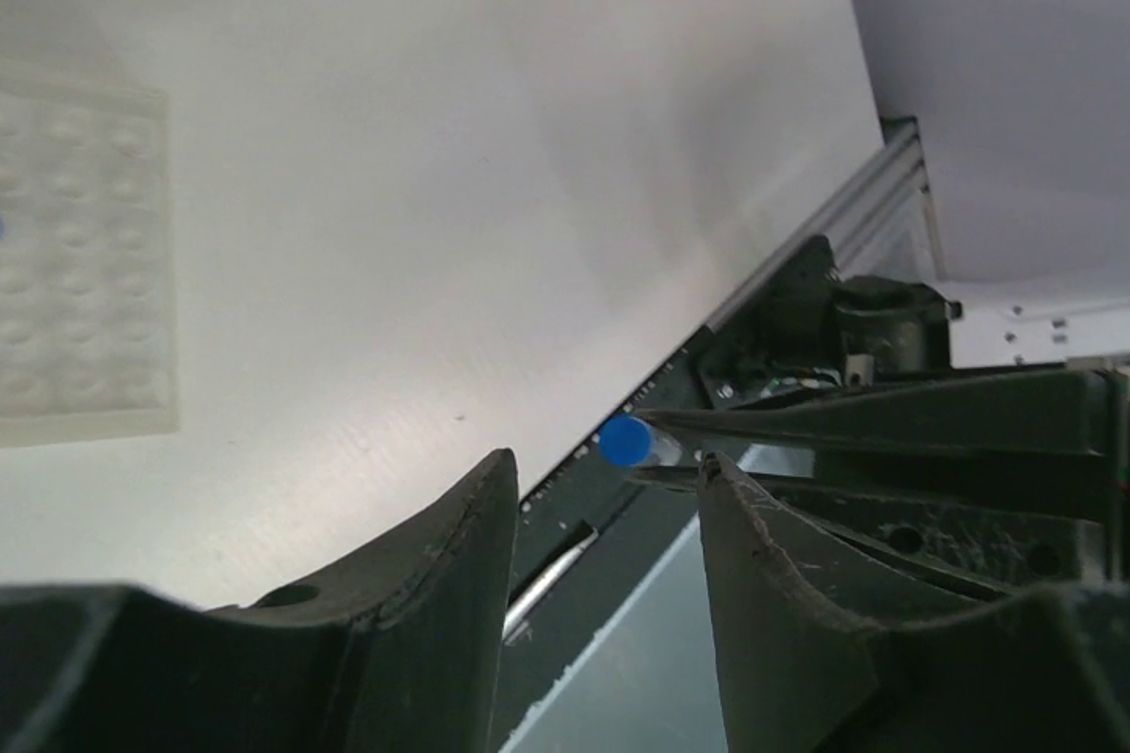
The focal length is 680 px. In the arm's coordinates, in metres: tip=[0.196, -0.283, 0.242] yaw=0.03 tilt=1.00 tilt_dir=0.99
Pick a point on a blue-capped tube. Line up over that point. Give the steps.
Blue-capped tube: pixel (636, 446)
Where the gripper would land: (286, 375)
Gap right in the image ~ 0.025 m
Gap up in the image ~ -0.004 m
Image right, in the arm's axes = (cos(yaw), sin(yaw)) = (cos(0.03), sin(0.03)) = (1.000, 0.030)
Image up, in the arm's axes = (-sin(yaw), cos(yaw)) = (-0.030, 1.000)
Move = gap right * image right + gap up * image up = 0.025 * (1.000, 0.030) + (-0.004) * (-0.030, 1.000) = (0.025, -0.003) m
Goal = tip + move = (0.196, -0.283) + (0.025, -0.003) = (0.221, -0.286) m
Distance to move = sqrt(0.025**2 + (-0.003)**2) = 0.025 m
Lined up already (within 0.02 m)? 0.025 >= 0.02, so no
